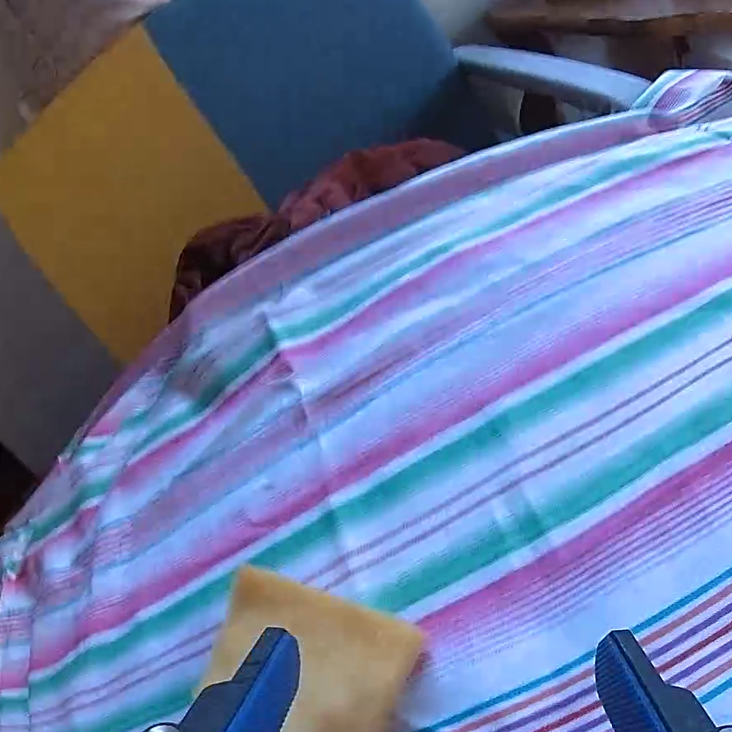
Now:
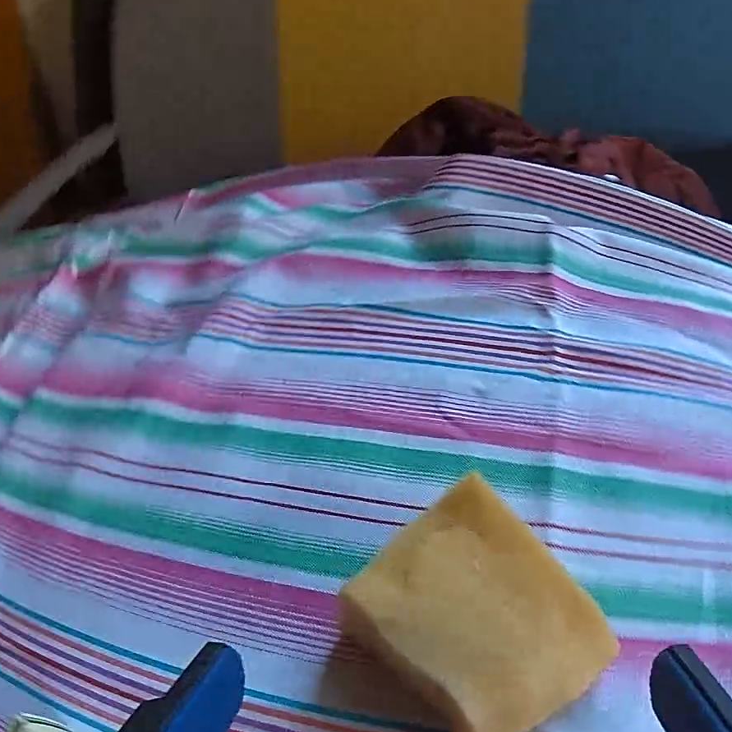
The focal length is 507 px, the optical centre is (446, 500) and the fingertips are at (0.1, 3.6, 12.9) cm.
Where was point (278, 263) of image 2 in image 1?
[118, 484]
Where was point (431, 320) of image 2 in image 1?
[221, 456]
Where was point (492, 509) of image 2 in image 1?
[270, 586]
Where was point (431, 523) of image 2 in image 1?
[232, 623]
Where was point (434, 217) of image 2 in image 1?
[194, 369]
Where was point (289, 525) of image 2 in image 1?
[195, 669]
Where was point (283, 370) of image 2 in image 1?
[151, 562]
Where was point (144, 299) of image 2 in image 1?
[57, 569]
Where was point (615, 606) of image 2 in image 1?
[422, 589]
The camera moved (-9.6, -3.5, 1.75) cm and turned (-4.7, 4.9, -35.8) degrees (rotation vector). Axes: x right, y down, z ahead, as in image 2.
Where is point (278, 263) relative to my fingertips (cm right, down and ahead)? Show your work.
Same point in image 1: (118, 484)
Lens distortion: too large to triangulate
Depth ~ 24.6 cm
Right of the camera ~ -9.3 cm
Down from the camera ~ -13.1 cm
Offset = (right, down, depth) - fingertips = (-9.3, -13.1, 24.6) - (0.1, 3.6, 12.9) = (-9.4, -16.7, 11.7) cm
If I closed now, would that point be between the fingertips? no
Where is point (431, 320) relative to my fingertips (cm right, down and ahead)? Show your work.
Same point in image 1: (221, 456)
Lens distortion: too large to triangulate
Depth ~ 23.0 cm
Right of the camera ~ -0.7 cm
Down from the camera ~ -8.5 cm
Offset = (right, down, depth) - fingertips = (-0.7, -8.5, 23.0) - (0.1, 3.6, 12.9) = (-0.8, -12.1, 10.1) cm
If I closed now, would that point be between the fingertips? no
